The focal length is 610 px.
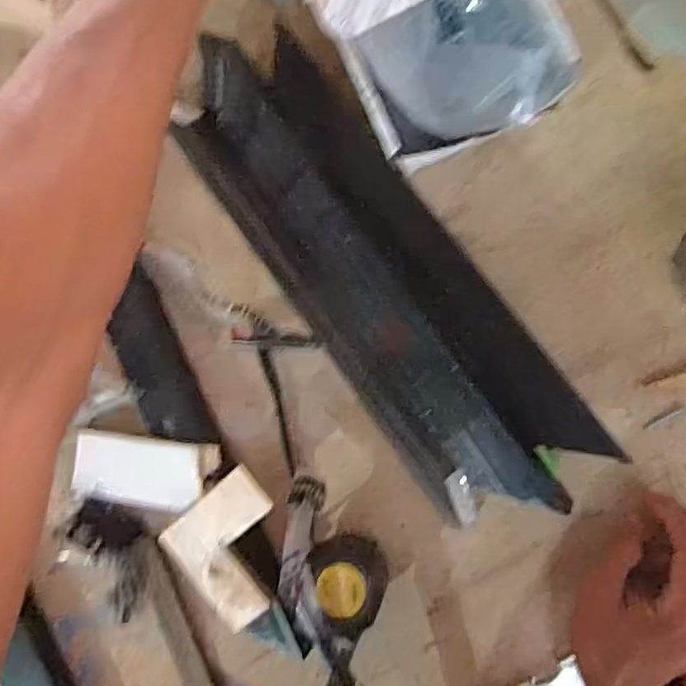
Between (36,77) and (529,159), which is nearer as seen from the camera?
(36,77)

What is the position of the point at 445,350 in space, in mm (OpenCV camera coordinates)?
(67, 3, 397)

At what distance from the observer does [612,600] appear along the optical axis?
1.328ft

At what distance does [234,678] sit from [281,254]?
0.332m

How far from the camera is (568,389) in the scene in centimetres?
40.6

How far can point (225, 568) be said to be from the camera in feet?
1.533

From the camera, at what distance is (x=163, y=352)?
0.485 meters

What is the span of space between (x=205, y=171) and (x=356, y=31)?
8.19 inches

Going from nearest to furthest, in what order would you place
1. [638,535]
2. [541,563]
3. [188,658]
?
[638,535] < [541,563] < [188,658]

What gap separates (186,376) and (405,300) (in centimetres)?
19.2

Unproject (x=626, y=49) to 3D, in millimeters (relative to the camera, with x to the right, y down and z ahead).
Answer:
(200, -207, 400)

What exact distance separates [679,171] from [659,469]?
206mm

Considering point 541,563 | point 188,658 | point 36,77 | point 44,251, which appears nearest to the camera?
point 44,251

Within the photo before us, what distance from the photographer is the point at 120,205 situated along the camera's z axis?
0.260 m

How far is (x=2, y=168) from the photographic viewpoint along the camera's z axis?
23.0 centimetres

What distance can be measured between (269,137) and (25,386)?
25.4cm

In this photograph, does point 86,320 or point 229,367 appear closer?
point 86,320

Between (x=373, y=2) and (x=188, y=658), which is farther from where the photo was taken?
(x=188, y=658)

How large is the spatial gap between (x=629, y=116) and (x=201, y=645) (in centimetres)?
50.9

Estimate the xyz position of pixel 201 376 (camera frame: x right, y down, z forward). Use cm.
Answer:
(-10.8, 2.3, 49.0)

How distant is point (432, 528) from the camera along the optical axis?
1.502ft

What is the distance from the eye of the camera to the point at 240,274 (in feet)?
1.541

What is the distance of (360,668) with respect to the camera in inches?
19.15
